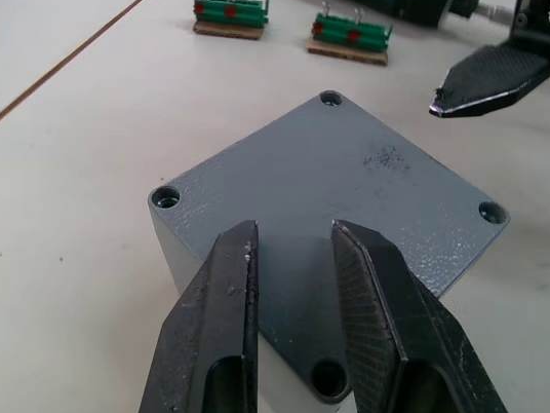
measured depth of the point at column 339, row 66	24.3 centimeters
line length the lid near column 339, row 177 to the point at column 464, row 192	3.7 centimeters
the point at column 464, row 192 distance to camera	12.0 centimeters
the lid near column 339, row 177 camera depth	11.9 centimeters
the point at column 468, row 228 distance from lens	11.3 centimeters
